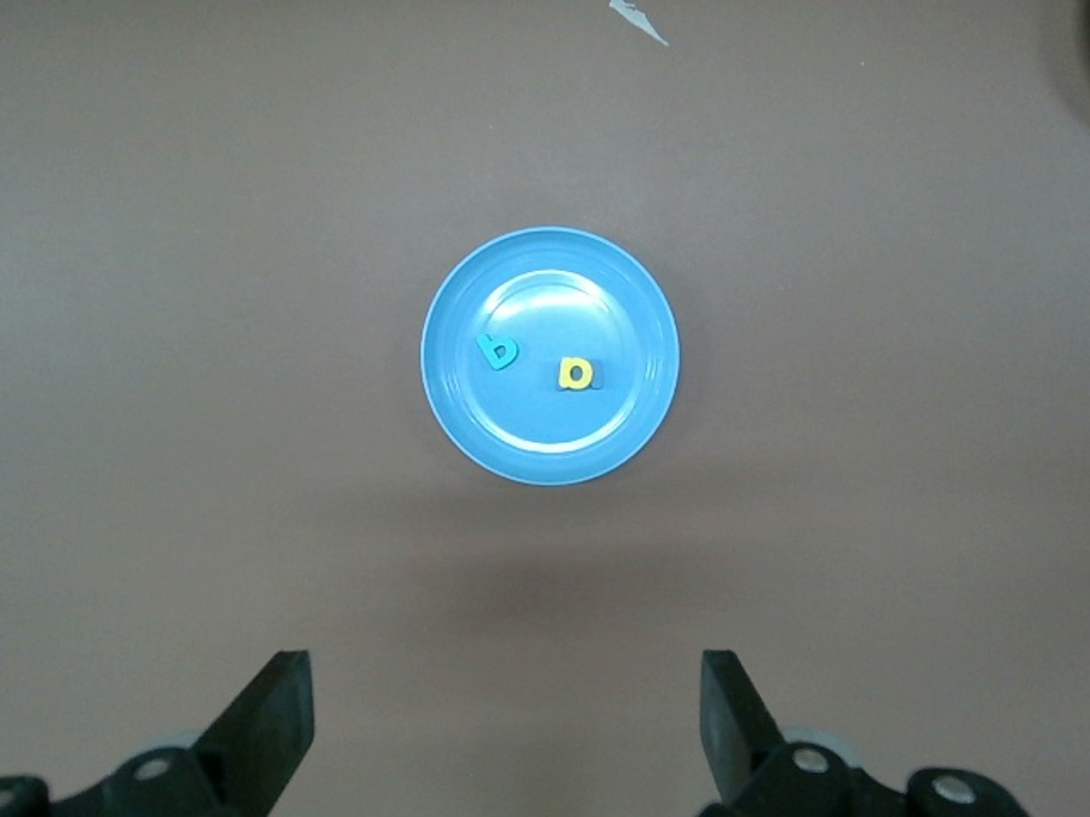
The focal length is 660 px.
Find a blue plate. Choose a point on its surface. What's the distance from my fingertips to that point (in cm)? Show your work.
Where the fingertips would meet: pixel (508, 665), depth ≈ 16.4 cm
Blue plate: pixel (550, 356), depth ≈ 52.4 cm
Forward = object depth − fingertip depth = 52.4 − 16.4 = 36.0 cm
Right of the fingertips ≈ 1.1 cm
Down from the fingertips ≈ -11.0 cm
Straight-line distance = √(forward² + right² + down²) = √(36.0² + 1.1² + (-11.0)²) = 37.7 cm
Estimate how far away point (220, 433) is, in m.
0.544
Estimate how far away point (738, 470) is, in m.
0.535
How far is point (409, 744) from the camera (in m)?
0.571
